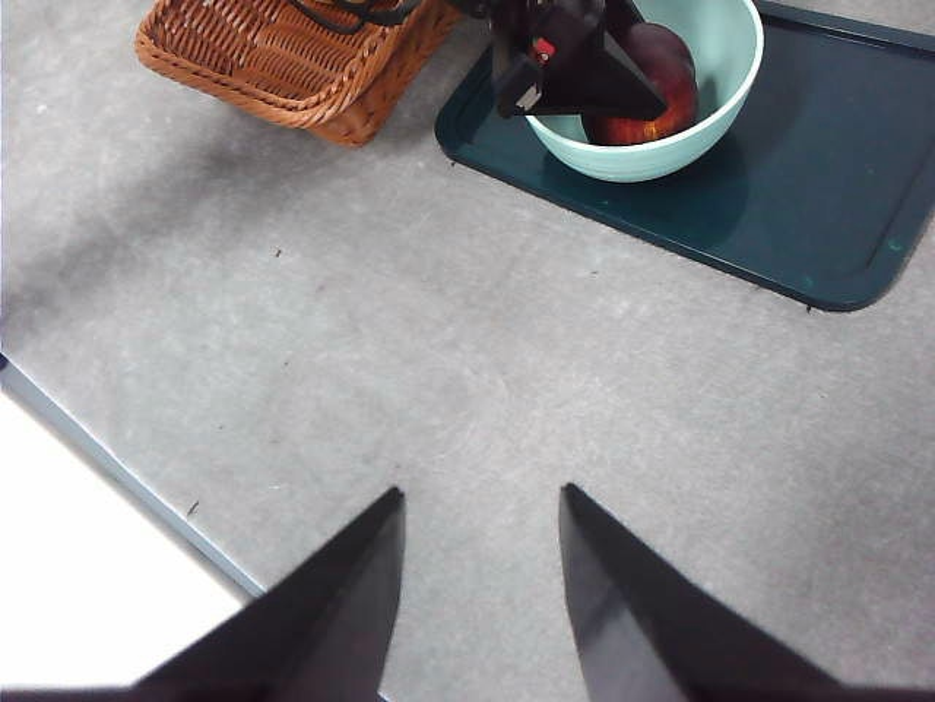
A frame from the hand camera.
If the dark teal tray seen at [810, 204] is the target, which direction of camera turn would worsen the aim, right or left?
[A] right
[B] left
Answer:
B
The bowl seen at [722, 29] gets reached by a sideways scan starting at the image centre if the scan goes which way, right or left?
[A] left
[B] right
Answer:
B
